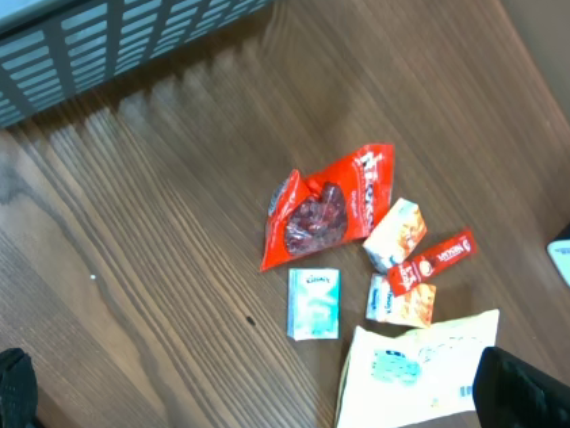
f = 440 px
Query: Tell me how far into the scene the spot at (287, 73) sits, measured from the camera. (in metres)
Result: 0.493 metres from the camera.
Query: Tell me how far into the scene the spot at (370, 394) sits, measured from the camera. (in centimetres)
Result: Looks like 47.3 centimetres.
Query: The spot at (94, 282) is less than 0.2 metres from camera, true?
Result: No.
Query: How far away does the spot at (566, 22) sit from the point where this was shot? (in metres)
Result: The camera is 0.578 metres from the spot at (566, 22).
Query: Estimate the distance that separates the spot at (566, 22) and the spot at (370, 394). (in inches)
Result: ~20.5 inches
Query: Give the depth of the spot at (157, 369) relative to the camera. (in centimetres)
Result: About 43.3 centimetres from the camera.
